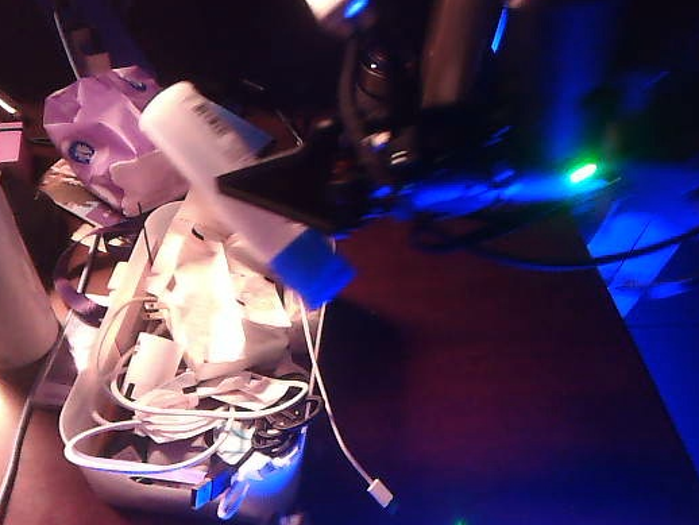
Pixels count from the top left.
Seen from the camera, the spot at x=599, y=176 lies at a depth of 12 inches.
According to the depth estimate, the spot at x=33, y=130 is 26 inches from the camera.
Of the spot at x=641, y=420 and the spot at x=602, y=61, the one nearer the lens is the spot at x=602, y=61.
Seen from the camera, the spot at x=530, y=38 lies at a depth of 10 inches.
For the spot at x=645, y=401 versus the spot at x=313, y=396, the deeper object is the spot at x=645, y=401.
